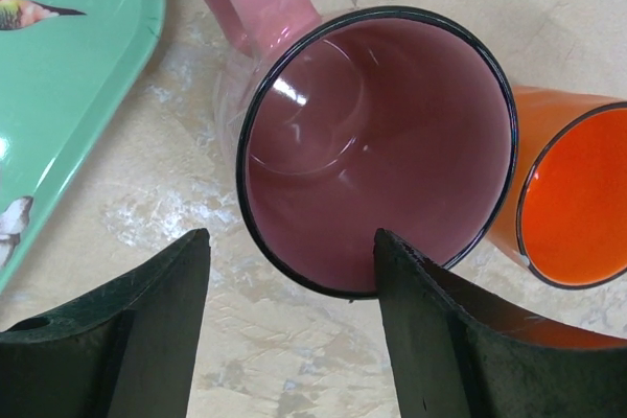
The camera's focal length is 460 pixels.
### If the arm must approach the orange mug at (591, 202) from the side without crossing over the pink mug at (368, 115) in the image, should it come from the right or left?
right

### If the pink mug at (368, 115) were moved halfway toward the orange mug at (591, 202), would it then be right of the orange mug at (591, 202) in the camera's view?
no

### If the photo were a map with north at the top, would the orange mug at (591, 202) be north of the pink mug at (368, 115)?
no

